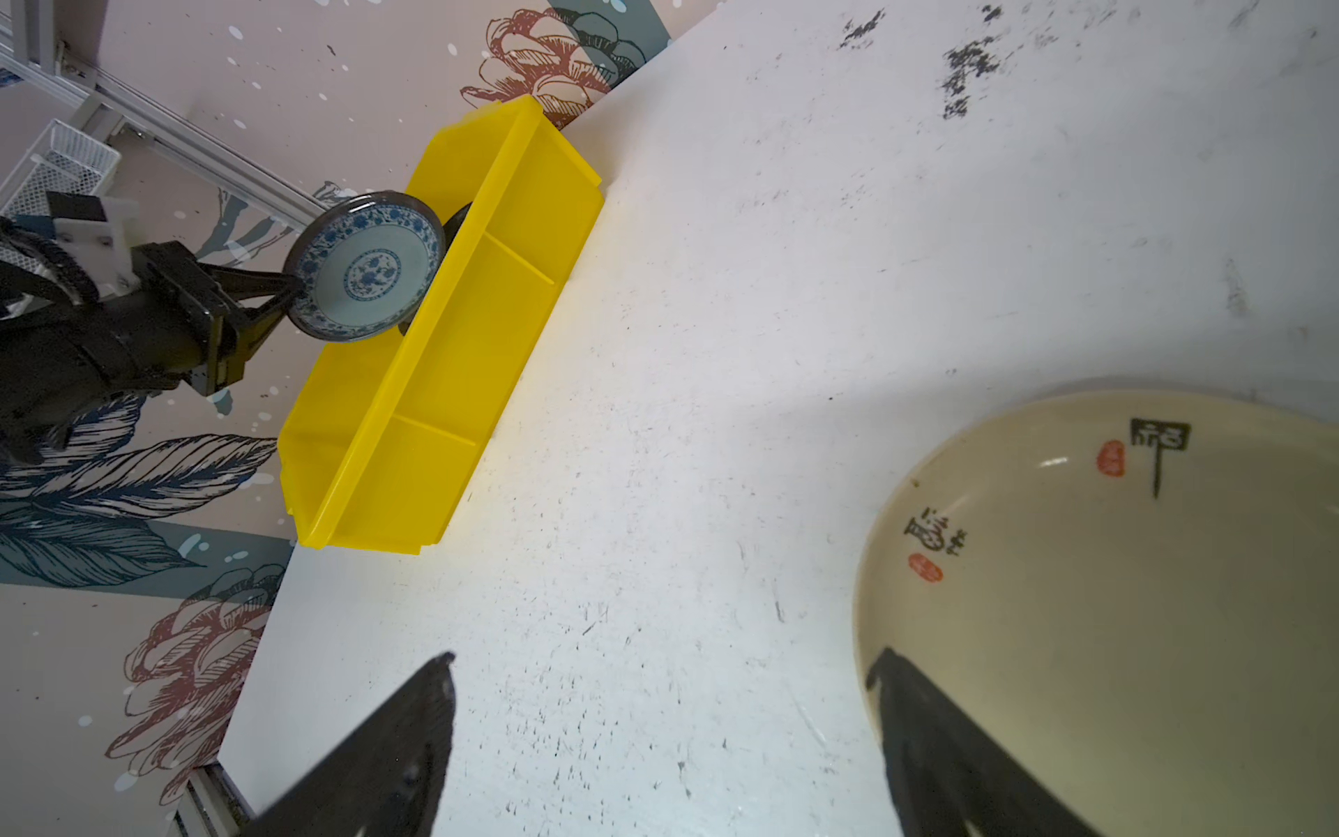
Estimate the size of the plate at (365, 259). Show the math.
True size: about 14.3 cm
Edge pixels: (294, 301), (442, 227)
Apparent size = sqrt((442 - 294)^2 + (301 - 227)^2) = 165 px
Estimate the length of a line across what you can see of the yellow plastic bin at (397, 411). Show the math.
True size: about 34.6 cm
Edge pixels: (331, 544), (543, 114)
Apparent size = sqrt((543 - 331)^2 + (544 - 114)^2) = 479 px
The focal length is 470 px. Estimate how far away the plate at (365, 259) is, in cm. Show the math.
Distance = focal length * true size / apparent size = 470 * 14.3 / 165 = 40.7 cm
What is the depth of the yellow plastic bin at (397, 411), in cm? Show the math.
Distance = focal length * true size / apparent size = 470 * 34.6 / 479 = 33.9 cm
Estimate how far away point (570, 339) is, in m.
0.394
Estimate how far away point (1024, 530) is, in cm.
16.9
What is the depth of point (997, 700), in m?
0.158
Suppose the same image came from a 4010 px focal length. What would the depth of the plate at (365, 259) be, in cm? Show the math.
Distance = focal length * true size / apparent size = 4010 * 14.3 / 165 = 347.5 cm
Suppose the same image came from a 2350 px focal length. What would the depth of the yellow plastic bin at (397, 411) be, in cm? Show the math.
Distance = focal length * true size / apparent size = 2350 * 34.6 / 479 = 169.7 cm
